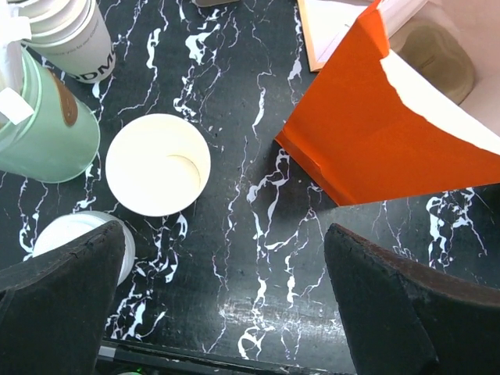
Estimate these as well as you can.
> I want to add a text label beside the green cup located at 44,148 on its side away from the gripper. Should it go to the left or right of the green cup located at 44,148?
left
> Which vertical edge of the frame is not the closest one to the orange bag located at 384,142, right or left?
left
